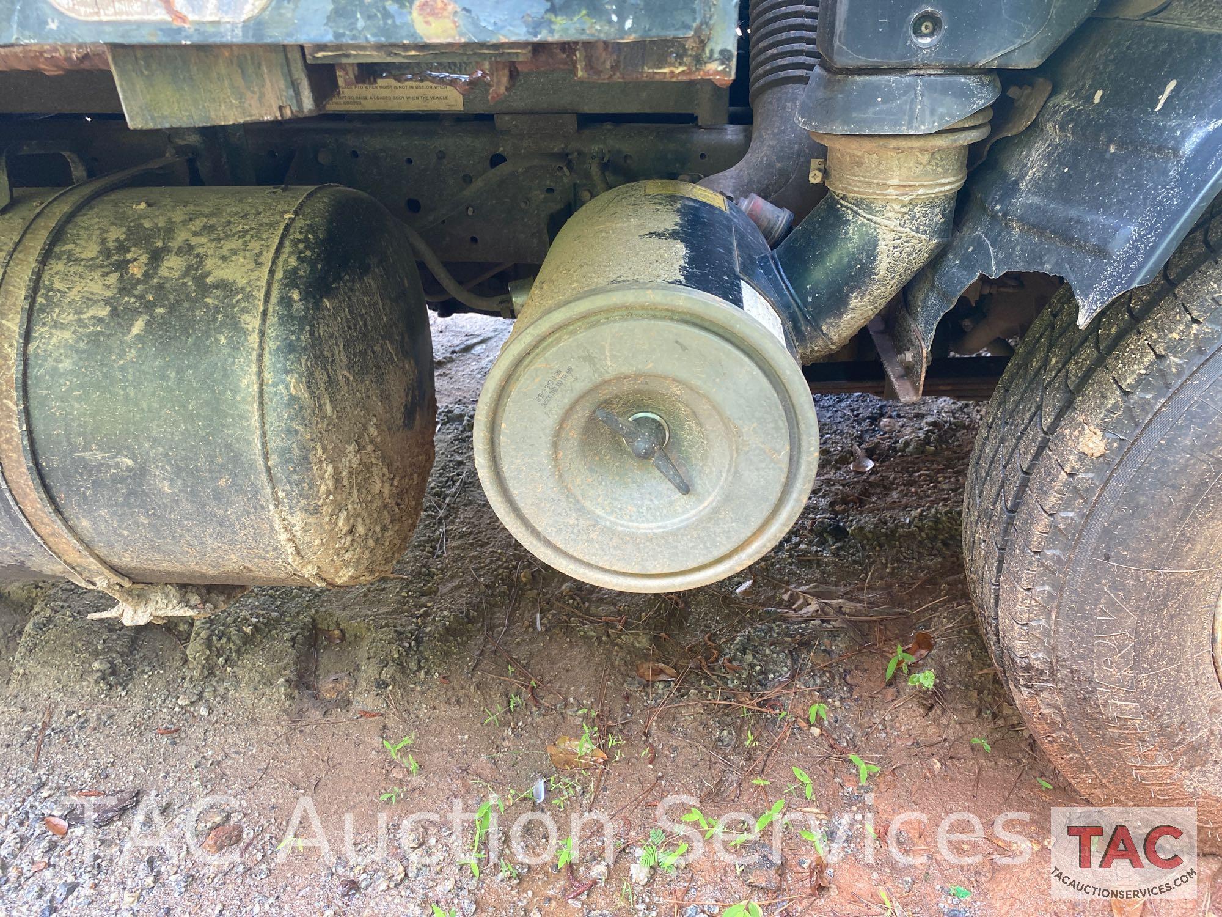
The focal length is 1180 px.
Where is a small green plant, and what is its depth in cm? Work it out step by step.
Position in the image: (482, 830)
Endpoints: (470, 873), (493, 793)
Apparent size = √((493 - 470)² + (873 - 793)²) = 83 px
Real size ≈ 7.5 cm
Distance = focal length · real size / apparent size = 1180 · 7.5 / 83 = 106.6 cm
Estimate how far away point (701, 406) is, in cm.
83.8
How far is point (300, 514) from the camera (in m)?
0.924
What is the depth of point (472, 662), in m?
1.223
